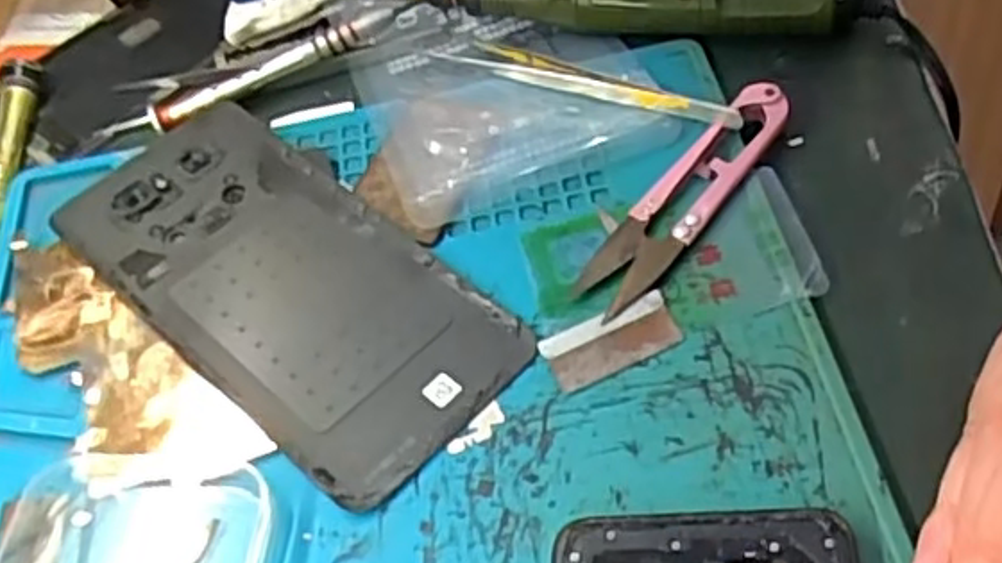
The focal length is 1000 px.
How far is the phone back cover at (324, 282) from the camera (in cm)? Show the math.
Opposite edges: (140, 149), (451, 443)
Real span across the view ≈ 13.3 cm
Span in pixels = √((451 − 140)² + (443 − 149)²) = 428 px
Distance = focal length × real span / span in pixels = 1000 × 13.3 / 428 = 31.1 cm
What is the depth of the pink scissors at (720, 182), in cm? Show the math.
Opposite edges: (772, 82), (584, 294)
Real span across the view ≈ 8.9 cm
Span in pixels = √((772 − 584)² + (294 − 82)²) = 283 px
Distance = focal length × real span / span in pixels = 1000 × 8.9 / 283 = 31.4 cm
